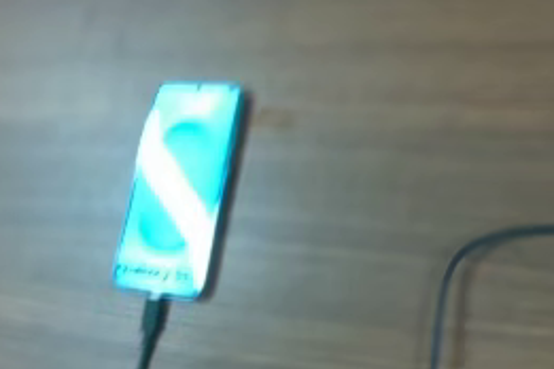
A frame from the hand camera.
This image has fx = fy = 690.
Q1. Please tell me how long the phone is. Measure in millimetres. Digits only.
A1. 147

